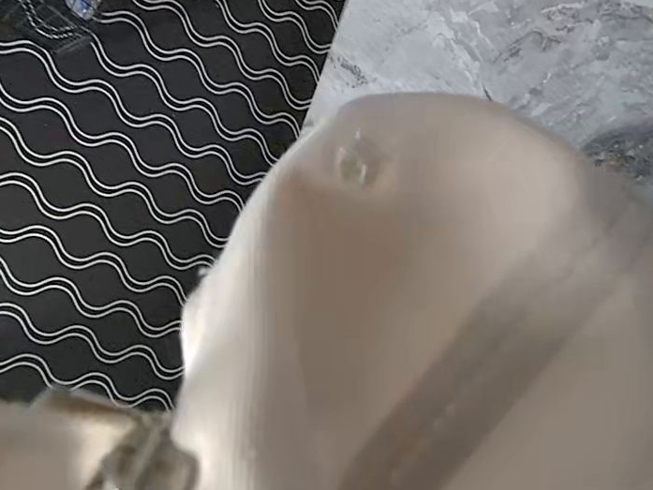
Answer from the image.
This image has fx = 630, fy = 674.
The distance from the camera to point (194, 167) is 79.8 cm.
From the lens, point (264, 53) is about 84.4 cm away.
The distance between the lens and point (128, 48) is 73.1 cm.
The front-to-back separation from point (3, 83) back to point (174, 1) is 10.7 cm.
